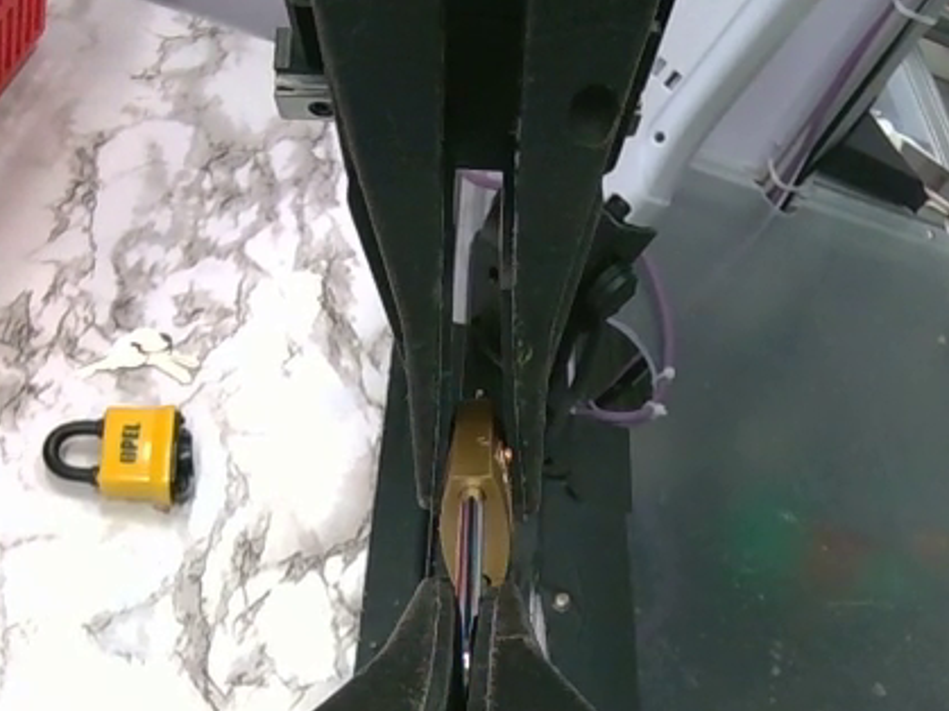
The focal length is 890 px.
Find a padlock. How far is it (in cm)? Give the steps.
Position in the image: (146, 456)
Edges: (44, 456), (193, 456)
Apparent size = 193 - 44 = 149 px
True size: about 7.1 cm
Depth = focal length * true size / apparent size = 890 * 7.1 / 149 = 42.4 cm
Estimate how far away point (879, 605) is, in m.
0.595
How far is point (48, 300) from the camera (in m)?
0.493
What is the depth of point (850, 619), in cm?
58.0
